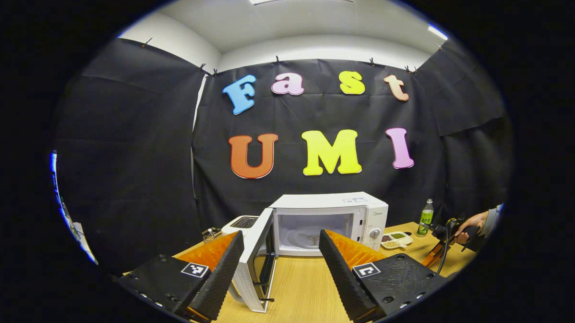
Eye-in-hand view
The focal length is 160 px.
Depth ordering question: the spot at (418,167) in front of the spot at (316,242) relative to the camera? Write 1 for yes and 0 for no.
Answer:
0
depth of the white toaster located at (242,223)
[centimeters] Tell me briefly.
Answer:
Close to 49.9cm.
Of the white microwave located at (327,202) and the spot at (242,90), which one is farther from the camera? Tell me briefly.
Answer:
The spot at (242,90), it's more distant.
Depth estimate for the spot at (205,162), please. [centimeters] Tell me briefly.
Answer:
87.6cm.
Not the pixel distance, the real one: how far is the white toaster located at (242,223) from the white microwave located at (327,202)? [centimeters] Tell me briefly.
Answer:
About 32.1cm apart.
